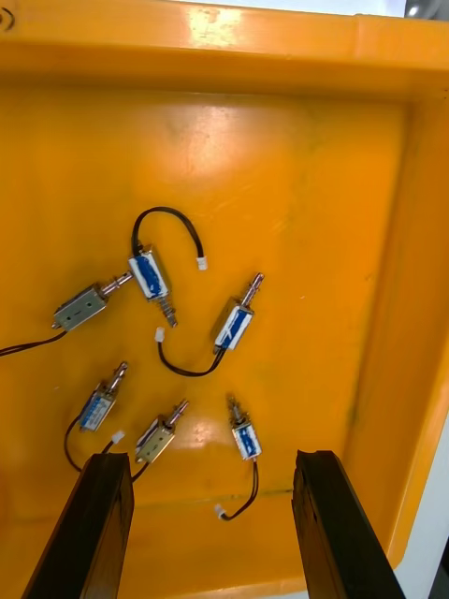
1. does the camera sit more than 20 centimetres from the surface at <247, 489>
Write 1 for yes and 0 for no.
1
2. Could you estimate how far the yellow bin located at <281, 168> is from the camera? Roughly is fine.
22 centimetres
3. The surface at <157, 28> to the surface at <287, 137>, how far? Roughly is fine.
10 centimetres
4. In this image, which is closer: the surface at <115, 433> or the surface at <266, 131>?
the surface at <266, 131>
5. Is it the surface at <65, 177> or the surface at <402, 521> that's farther from the camera?
the surface at <402, 521>
6. Please tell me the depth of the surface at <157, 28> as seen from the camera. Roughly is fine.
13 centimetres
